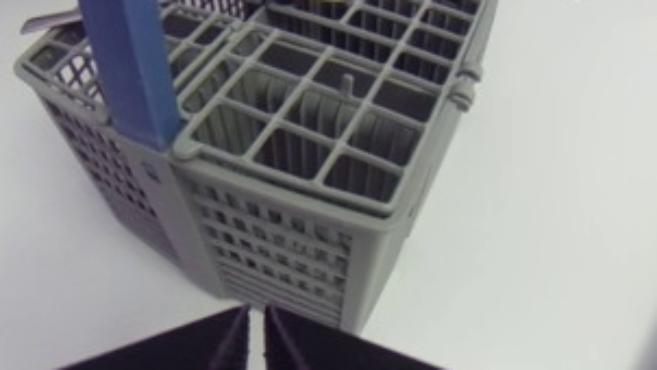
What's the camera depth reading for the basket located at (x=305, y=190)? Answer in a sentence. The estimated depth of the basket located at (x=305, y=190) from the camera is 13.4 centimetres.
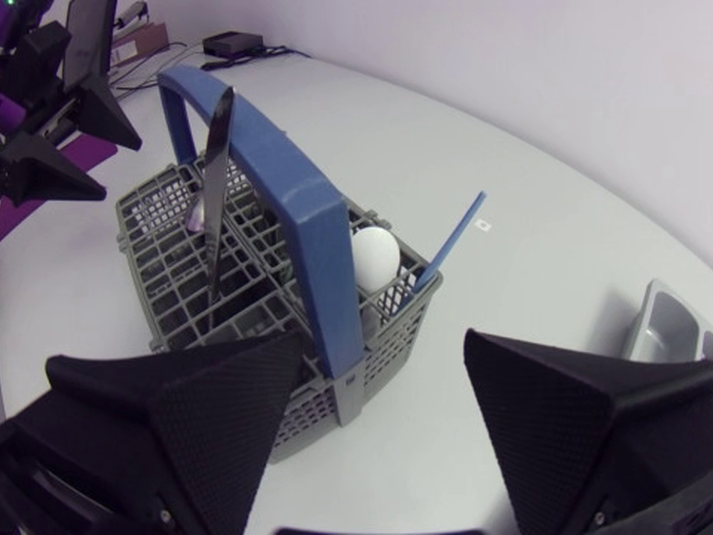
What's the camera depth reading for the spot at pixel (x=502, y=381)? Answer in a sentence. The estimated depth of the spot at pixel (x=502, y=381) from the camera is 7.9 centimetres.
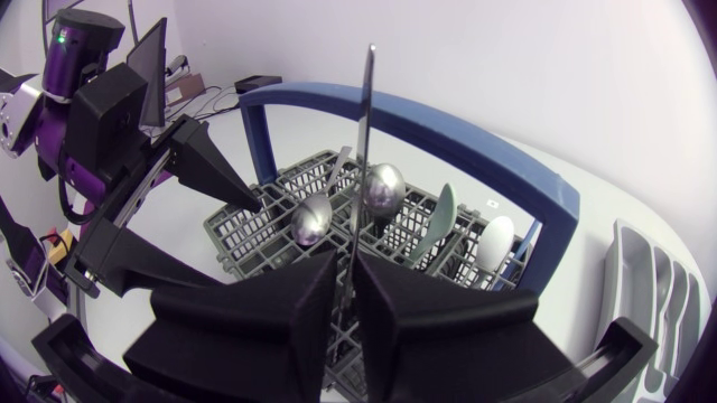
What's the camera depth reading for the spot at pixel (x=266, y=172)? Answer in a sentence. The estimated depth of the spot at pixel (x=266, y=172) from the camera is 21.7 centimetres.
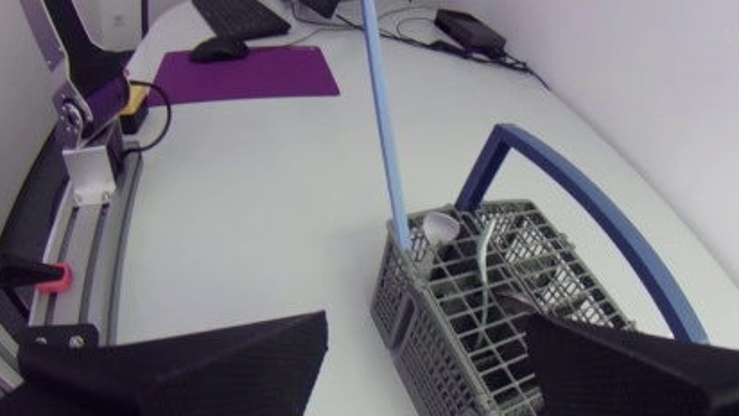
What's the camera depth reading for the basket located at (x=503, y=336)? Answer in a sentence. The estimated depth of the basket located at (x=503, y=336) from the camera is 25.1 centimetres.
